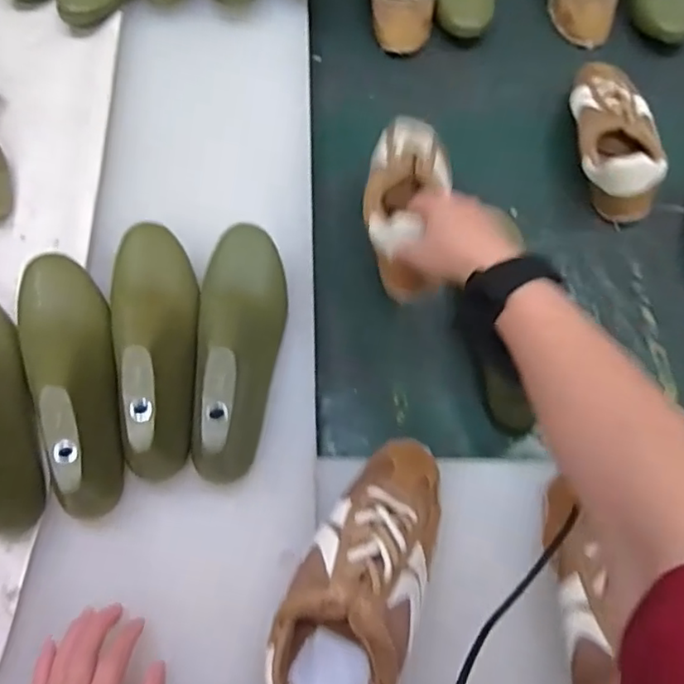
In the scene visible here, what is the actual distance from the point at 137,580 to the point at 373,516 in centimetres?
20.5

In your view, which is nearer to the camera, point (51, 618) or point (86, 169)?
point (51, 618)

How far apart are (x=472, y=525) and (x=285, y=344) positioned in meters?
0.227

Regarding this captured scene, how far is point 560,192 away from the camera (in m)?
0.715

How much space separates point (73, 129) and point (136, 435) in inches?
15.74

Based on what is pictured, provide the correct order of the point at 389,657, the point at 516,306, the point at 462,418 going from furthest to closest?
the point at 462,418, the point at 389,657, the point at 516,306

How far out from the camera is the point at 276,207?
639 millimetres

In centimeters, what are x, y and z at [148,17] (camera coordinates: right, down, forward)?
(-24.7, -41.3, 71.7)

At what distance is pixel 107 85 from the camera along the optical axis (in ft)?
2.196

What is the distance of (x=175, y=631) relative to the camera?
1.543 feet

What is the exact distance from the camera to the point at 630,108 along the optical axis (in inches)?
28.00

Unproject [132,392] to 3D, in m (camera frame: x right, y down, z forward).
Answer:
(-0.161, 0.039, 0.437)

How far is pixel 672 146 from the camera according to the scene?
0.852 m

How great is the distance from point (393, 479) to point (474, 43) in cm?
63.0

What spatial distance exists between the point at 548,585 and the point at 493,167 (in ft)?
1.541

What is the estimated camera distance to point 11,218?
0.584 m

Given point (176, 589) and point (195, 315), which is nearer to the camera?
point (176, 589)

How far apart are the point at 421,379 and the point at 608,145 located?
0.346 metres

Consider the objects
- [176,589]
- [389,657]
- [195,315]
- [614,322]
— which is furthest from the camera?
[614,322]

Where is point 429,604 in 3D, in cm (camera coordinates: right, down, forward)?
(6.8, 21.2, 49.5)

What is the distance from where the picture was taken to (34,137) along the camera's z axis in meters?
0.617

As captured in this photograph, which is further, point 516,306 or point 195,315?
point 195,315

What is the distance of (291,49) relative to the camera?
0.733m
